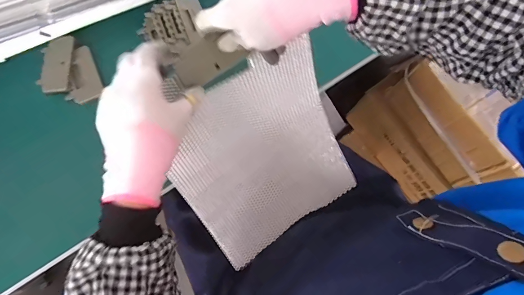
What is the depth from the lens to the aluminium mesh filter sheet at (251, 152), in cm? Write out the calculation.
Edges: (168, 177), (315, 71)
True size across the line of sight ≈ 28.3 cm
Apparent size = √((315 − 168)² + (177 − 71)²) = 181 px
Focal length ≈ 340 px
Depth = focal length × true size ÷ apparent size = 340 × 28.3 ÷ 181 = 53.2 cm
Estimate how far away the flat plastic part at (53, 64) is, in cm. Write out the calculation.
Edges: (60, 37), (53, 93)
True size across the line of sight ≈ 8.6 cm
Apparent size = √((60 − 53)² + (93 − 37)²) = 56 px
Depth = focal length × true size ÷ apparent size = 340 × 8.6 ÷ 56 = 52.2 cm
